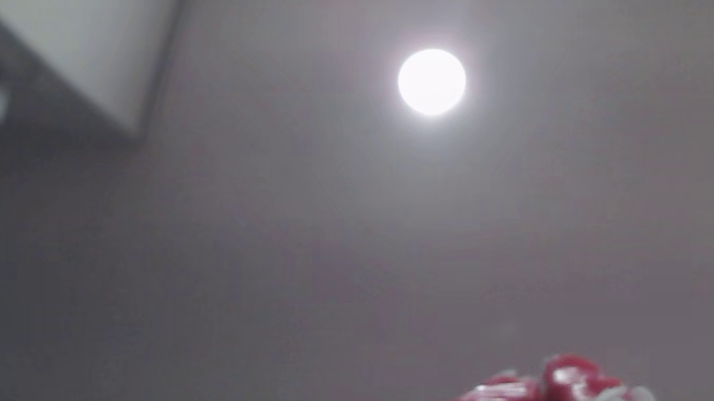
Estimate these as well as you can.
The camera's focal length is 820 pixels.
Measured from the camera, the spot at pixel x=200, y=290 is 856 mm away.
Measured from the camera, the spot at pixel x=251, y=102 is 893 mm away.
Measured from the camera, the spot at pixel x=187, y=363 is 840 mm away.
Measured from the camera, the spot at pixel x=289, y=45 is 904 mm away.
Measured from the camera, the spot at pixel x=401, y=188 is 853 mm away.
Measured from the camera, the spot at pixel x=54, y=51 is 639 mm away.
